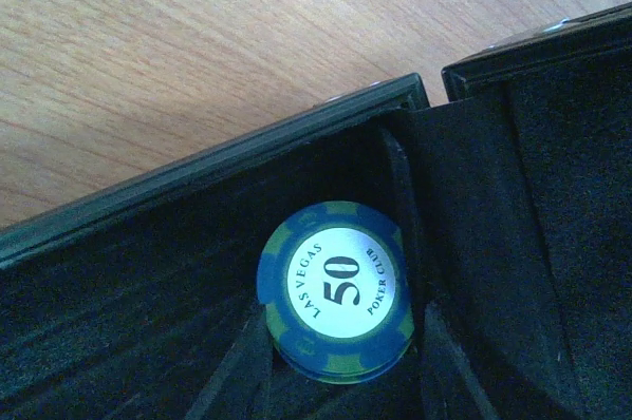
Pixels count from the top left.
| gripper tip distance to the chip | 1.2 centimeters |
